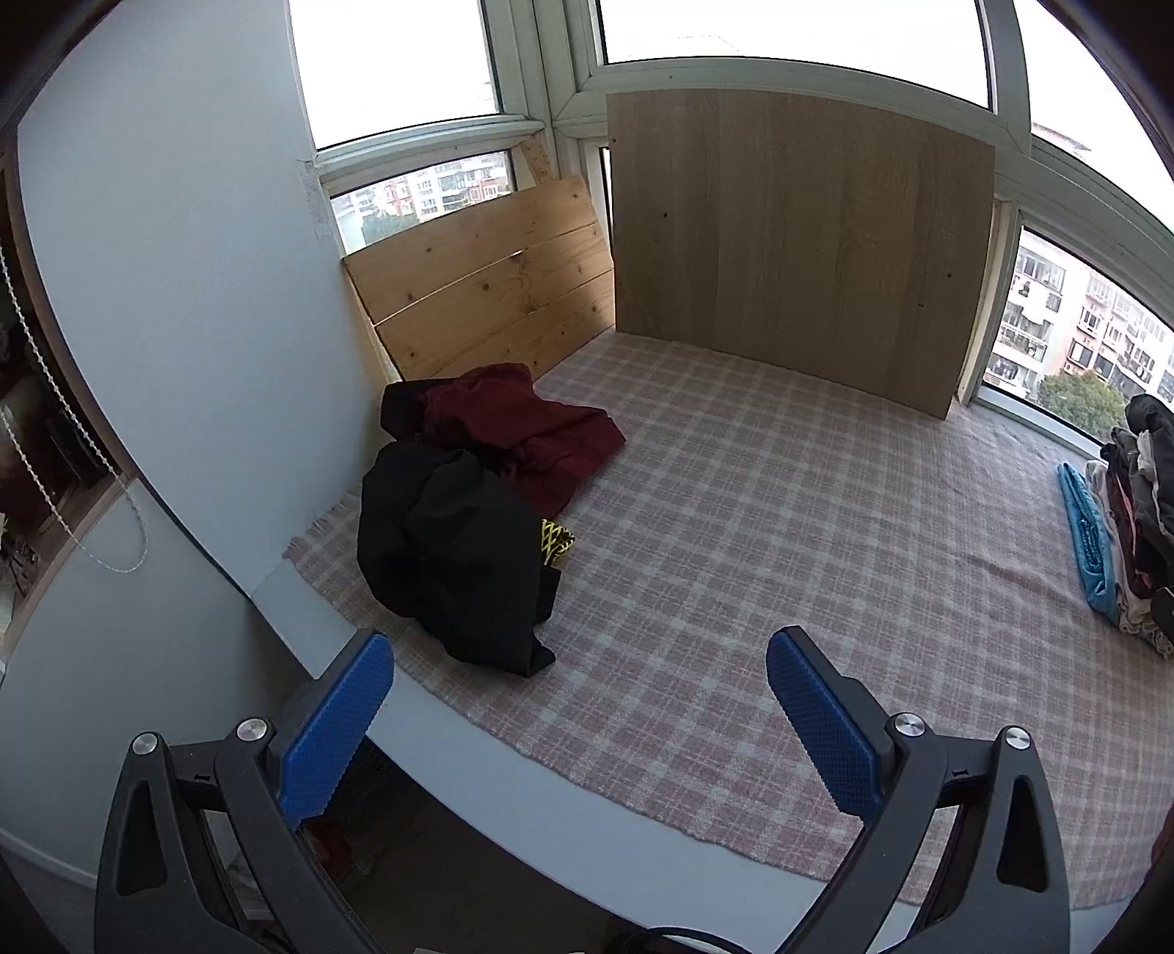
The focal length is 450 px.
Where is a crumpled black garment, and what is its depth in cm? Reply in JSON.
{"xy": [456, 557], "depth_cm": 34.1}
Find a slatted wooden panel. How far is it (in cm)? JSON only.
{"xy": [483, 287], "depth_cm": 55.1}
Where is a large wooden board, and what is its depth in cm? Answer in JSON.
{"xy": [793, 243], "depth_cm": 48.9}
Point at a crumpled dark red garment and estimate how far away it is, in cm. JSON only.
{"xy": [529, 434], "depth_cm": 48.5}
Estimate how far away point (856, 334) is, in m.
0.512
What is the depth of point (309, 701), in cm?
7.3
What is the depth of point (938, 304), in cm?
41.2
